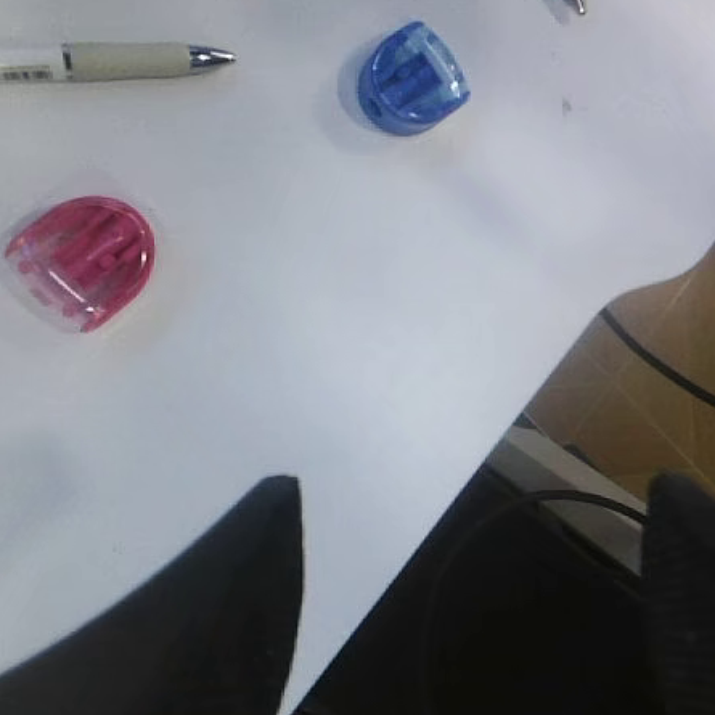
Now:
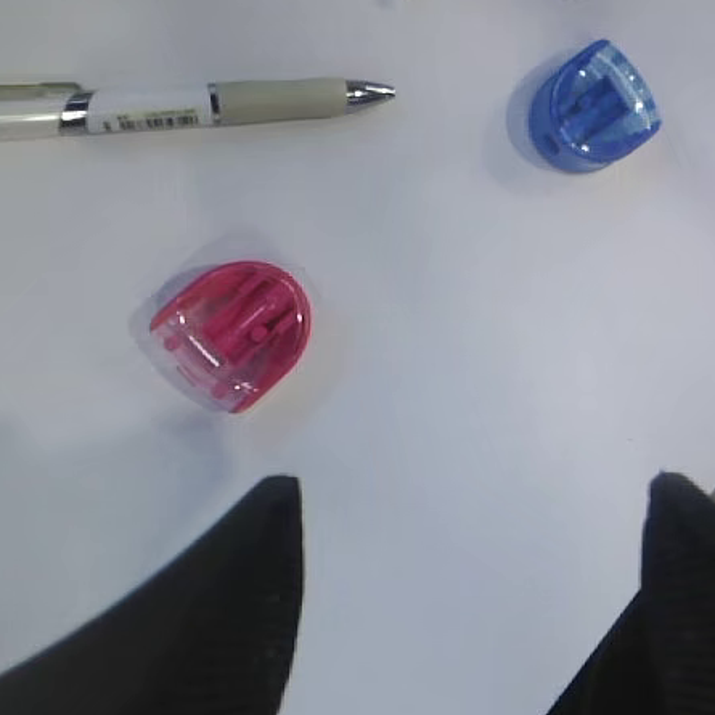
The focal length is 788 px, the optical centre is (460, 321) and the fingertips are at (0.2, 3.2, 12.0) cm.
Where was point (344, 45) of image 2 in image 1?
[189, 15]
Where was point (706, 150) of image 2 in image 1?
[512, 119]
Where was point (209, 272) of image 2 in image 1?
[60, 205]
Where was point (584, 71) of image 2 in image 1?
[402, 46]
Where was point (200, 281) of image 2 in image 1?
[51, 214]
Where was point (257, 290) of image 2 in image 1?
[106, 222]
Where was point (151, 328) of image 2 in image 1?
[6, 255]
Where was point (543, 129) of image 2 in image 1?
[368, 94]
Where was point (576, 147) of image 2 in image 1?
[396, 110]
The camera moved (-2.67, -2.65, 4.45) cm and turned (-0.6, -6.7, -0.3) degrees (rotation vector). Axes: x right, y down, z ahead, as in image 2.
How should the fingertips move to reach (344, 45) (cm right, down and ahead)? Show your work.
In image 1: (189, 15)
Lens distortion: small
Without the rotation = (189, 15) rotated by (0.6, 6.7, 0.3) degrees = (289, 14)
Disparity in x = 289 - 344 = -55 px
Pixels from centre = 289 - 460 = -171 px
Depth = (focal length × move right - pixels from centre × move ahead) / disparity = (788 × (-2.67) - (-171) × 4.45) / (-55) = (-2103.96 - (-760.95)) / (-55) = -1343.01 / (-55) = 24.4 cm
Right of the camera = (x - centre x) × depth / focal length = (344 - 460) × 24.4 / 788 = -3.6 cm
Down from the camera = (y - centre y) × depth / focal length = (45 - 321) × 24.4 / 788 = -8.5 cm
From the fingertips = (right, down, depth) - fingertips = (-3.6, -8.5, 24.4) - (0.2, 3.2, 12.0) = (-3.8, -11.7, 12.4) cm
Between the fingers? no
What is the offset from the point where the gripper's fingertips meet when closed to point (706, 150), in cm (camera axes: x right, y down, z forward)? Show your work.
In image 1: (512, 119)
Lens distortion: small
Without the rotation = (512, 119) rotated by (0.6, 6.7, 0.3) degrees = (607, 108)
Disparity in x = 607 - 706 = -99 px
Pixels from centre = 607 - 460 = 147 px
Depth = (focal length × move right - pixels from centre × move ahead) / disparity = (788 × (-2.67) - 147 × 4.45) / (-99) = (-2103.96 - 654.15) / (-99) = -2758.11 / (-99) = 27.9 cm
Right of the camera = (x - centre x) × depth / focal length = (706 - 460) × 27.9 / 788 = 8.7 cm
Down from the camera = (y - centre y) × depth / focal length = (150 - 321) × 27.9 / 788 = -6.1 cm
From the fingertips = (right, down, depth) - fingertips = (8.7, -6.1, 27.9) - (0.2, 3.2, 12.0) = (8.5, -9.3, 15.9) cm
Between the fingers? no
